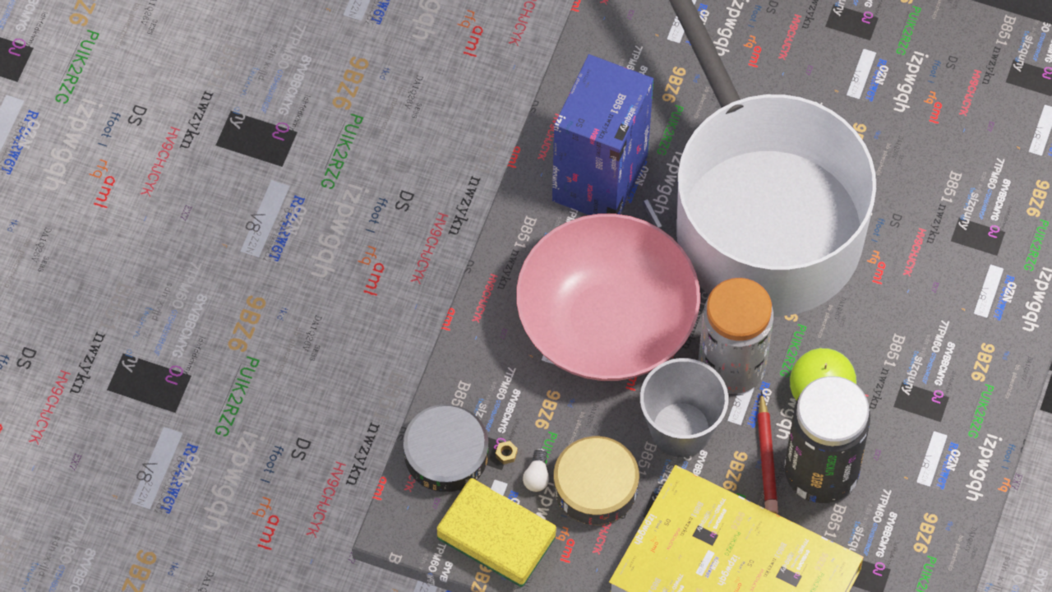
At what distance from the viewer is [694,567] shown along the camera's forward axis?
3.837m

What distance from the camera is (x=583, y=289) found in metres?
4.005

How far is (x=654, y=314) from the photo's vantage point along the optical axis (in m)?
3.991

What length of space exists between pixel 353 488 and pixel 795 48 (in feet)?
3.119

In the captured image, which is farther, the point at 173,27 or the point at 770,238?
the point at 173,27

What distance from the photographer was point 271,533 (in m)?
4.748

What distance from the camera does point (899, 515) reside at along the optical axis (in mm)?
3900

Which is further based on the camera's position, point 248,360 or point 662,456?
point 248,360

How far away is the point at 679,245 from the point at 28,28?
4.537ft

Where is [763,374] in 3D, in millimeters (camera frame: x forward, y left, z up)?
(3952, -241, -80)

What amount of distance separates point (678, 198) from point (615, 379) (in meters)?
0.198

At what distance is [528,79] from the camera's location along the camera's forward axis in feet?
16.500

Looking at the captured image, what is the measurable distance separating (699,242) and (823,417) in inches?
10.03

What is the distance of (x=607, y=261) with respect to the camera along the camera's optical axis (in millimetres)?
4011

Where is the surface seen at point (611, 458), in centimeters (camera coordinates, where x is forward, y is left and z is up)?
(388.8, -8.5, -16.2)

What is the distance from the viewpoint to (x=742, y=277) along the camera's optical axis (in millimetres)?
3926
